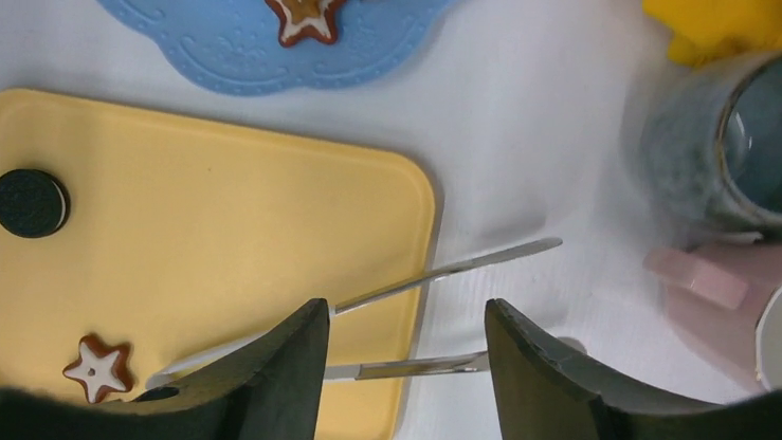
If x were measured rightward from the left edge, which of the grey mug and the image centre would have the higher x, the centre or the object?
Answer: The object.
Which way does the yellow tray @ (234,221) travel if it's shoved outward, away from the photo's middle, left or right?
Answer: Left.
